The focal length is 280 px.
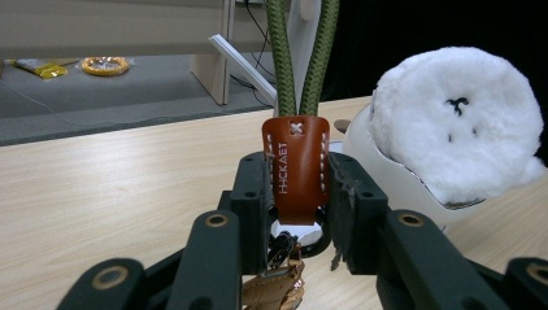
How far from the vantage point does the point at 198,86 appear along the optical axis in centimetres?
177.9

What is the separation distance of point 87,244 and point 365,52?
111.6 cm

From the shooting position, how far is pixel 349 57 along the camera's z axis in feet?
3.765

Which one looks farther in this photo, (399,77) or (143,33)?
(143,33)

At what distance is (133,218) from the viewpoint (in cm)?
24.4

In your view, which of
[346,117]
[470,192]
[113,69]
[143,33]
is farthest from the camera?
[113,69]

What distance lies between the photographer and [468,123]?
0.232 m

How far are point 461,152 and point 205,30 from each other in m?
1.366

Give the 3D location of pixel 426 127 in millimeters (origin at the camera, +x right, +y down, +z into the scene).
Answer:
(121, -22, 222)

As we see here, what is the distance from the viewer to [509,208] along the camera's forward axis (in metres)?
0.341

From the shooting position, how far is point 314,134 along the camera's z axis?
0.323 feet

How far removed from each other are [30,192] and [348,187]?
0.956ft

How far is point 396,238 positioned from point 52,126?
1551mm

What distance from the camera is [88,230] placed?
22.8 centimetres

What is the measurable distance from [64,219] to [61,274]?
0.052 m

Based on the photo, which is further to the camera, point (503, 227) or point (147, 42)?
point (147, 42)

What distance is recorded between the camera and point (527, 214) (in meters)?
0.338

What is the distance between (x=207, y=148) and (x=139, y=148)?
0.247ft

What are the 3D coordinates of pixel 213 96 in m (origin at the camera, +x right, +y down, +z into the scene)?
(-0.363, -0.352, 1.690)

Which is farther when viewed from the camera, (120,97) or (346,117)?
(120,97)

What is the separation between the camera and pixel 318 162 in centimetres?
9.9

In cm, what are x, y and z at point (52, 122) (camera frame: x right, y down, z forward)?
(-99.9, -14.7, 125.2)

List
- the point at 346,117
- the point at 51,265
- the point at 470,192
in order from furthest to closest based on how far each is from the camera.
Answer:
1. the point at 346,117
2. the point at 470,192
3. the point at 51,265
